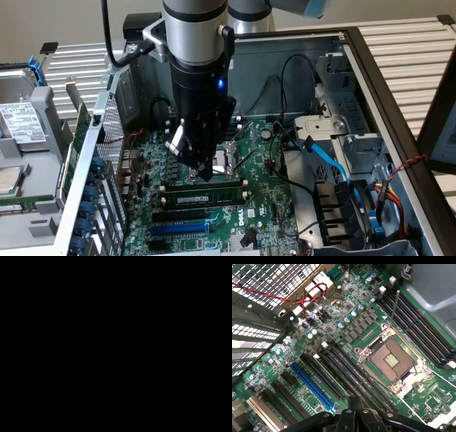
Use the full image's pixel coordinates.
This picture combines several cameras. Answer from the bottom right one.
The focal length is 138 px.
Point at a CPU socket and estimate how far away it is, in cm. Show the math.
Pixel: (393, 360)
Endpoints: (372, 379), (411, 344)
Apparent size = √((411 - 372)² + (379 - 344)²) = 52 px
Actual size ≈ 8.0 cm
Distance from the camera = focal length × actual size / apparent size = 138 × 8.0 / 52 = 21.2 cm
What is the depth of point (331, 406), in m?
0.205
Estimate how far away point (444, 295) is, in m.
0.170
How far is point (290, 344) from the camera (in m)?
0.219
